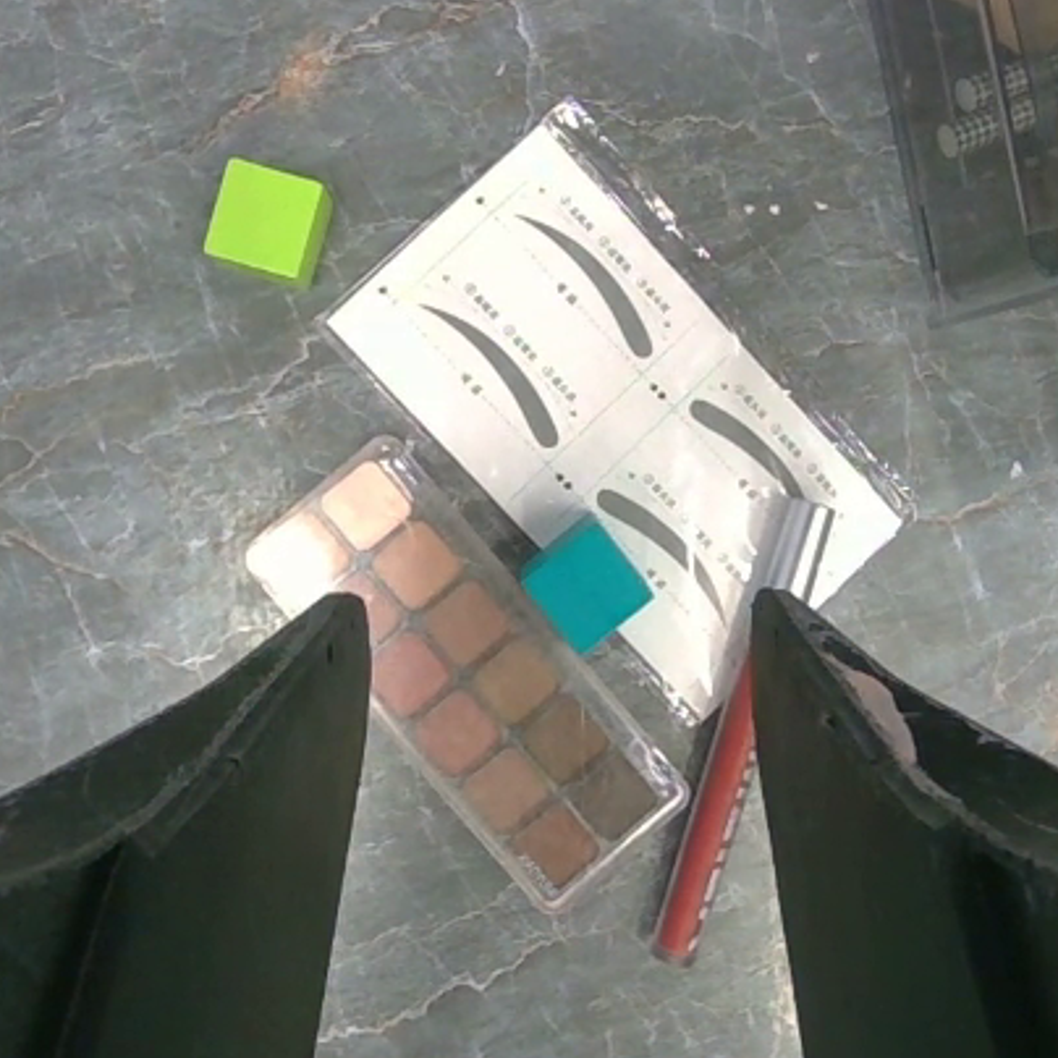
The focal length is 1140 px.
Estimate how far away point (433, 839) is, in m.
0.310
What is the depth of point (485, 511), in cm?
31.1
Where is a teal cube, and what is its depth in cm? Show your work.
Pixel: (580, 577)
Opposite edges: (552, 545), (618, 624)
Apparent span = √((618 − 552)² + (624 − 545)²) = 103 px
Real span ≈ 2.6 cm
Depth = focal length × real span / apparent span = 1140 × 2.6 / 103 = 28.8 cm
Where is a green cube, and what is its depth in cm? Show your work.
Pixel: (271, 205)
Opposite edges: (216, 207), (324, 239)
Apparent span = √((324 − 216)² + (239 − 207)²) = 113 px
Real span ≈ 2.7 cm
Depth = focal length × real span / apparent span = 1140 × 2.7 / 113 = 27.2 cm
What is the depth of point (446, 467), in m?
0.309
